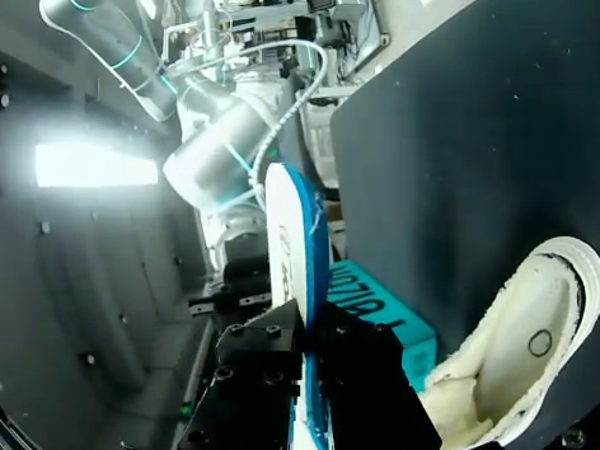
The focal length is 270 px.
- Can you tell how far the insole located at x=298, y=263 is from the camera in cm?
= 10.9
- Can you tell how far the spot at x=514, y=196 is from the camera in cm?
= 16.8
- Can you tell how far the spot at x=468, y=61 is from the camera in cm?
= 17.3
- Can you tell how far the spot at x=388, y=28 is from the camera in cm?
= 134.2
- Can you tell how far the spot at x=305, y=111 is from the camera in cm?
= 121.6
